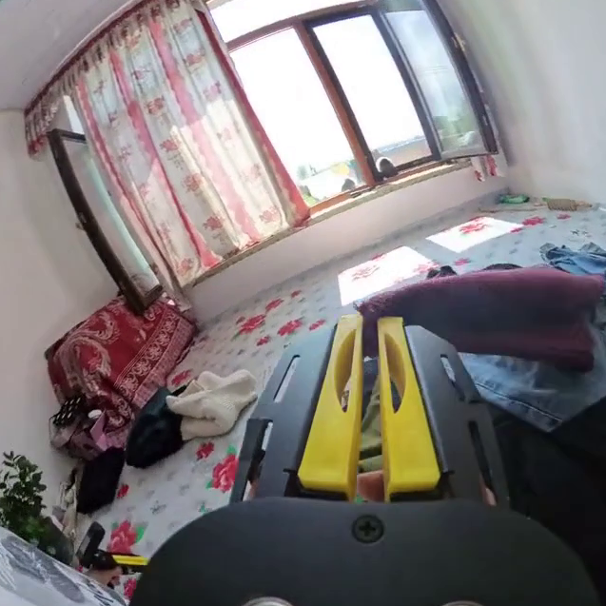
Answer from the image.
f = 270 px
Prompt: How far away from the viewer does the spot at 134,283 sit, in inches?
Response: around 65.5 inches

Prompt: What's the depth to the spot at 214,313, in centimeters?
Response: around 208.8 centimeters

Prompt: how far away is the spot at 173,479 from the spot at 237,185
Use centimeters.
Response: around 182.0 centimeters

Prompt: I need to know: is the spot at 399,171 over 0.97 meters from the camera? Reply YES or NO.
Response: YES

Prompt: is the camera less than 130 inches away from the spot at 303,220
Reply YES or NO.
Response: YES

